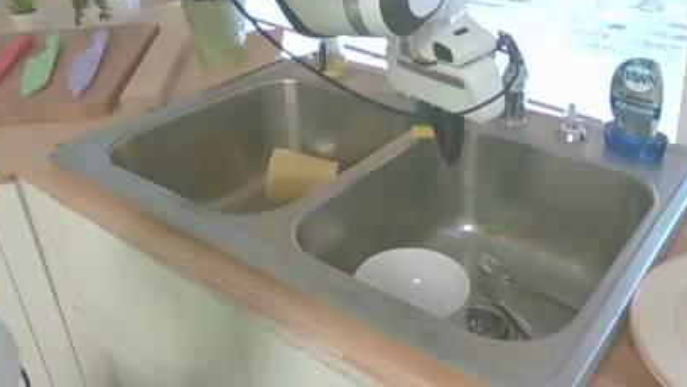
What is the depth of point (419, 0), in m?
0.699
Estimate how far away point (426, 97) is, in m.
0.867
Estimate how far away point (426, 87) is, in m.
0.857
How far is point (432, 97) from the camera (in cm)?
85.3
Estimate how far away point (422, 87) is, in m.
0.864
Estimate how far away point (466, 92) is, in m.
0.788
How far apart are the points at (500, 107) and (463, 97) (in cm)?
4.6
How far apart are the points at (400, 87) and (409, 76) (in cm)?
3.3
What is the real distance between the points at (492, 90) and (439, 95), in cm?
8.3
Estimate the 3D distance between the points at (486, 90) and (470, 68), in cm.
3.3
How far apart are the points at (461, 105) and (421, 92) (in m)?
0.084
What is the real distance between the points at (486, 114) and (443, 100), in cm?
7.4
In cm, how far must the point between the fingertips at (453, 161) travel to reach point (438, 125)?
6.0
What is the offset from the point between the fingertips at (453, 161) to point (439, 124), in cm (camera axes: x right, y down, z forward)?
-1.9, -5.1, -3.3
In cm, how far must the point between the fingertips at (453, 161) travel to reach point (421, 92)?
11.1
